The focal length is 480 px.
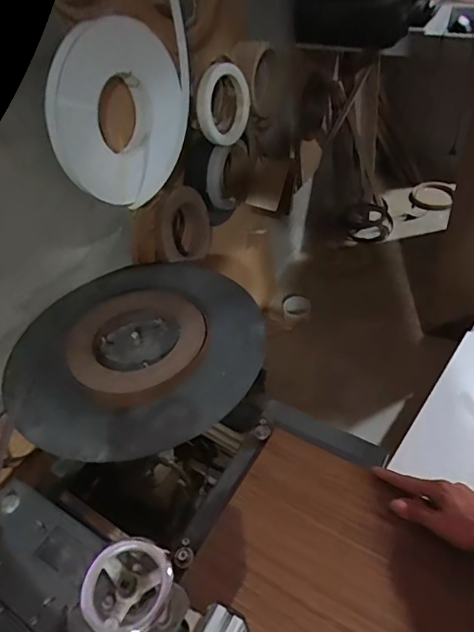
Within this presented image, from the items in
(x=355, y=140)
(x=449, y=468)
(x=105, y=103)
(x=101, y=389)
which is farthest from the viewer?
(x=355, y=140)

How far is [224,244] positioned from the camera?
1.58 meters

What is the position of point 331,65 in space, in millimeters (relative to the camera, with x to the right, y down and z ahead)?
(344, -909, 1685)

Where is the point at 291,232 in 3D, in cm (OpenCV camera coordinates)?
(21.6, -33.5, 188.5)

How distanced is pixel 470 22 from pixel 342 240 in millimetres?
915

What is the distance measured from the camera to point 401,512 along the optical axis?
607 millimetres

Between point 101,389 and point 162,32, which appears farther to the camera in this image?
point 162,32

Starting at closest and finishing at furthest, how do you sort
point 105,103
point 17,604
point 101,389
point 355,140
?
point 17,604
point 101,389
point 105,103
point 355,140

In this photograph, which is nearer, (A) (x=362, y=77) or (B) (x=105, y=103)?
(B) (x=105, y=103)

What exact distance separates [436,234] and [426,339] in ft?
2.11

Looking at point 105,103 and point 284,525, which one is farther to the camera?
point 105,103

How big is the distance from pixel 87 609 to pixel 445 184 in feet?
7.88

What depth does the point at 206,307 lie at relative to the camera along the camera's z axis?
951 mm

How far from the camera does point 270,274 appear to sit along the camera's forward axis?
1853 millimetres

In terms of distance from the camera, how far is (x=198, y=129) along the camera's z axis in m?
1.14

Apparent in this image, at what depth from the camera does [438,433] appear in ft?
4.33

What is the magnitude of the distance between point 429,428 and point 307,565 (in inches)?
33.85

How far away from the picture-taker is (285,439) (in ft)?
2.35

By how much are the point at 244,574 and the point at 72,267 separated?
707 millimetres

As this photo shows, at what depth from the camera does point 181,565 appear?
2.042ft

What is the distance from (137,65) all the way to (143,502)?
87.1 centimetres

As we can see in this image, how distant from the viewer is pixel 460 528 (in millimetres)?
547

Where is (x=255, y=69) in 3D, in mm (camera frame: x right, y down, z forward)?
(45, -616, 1167)
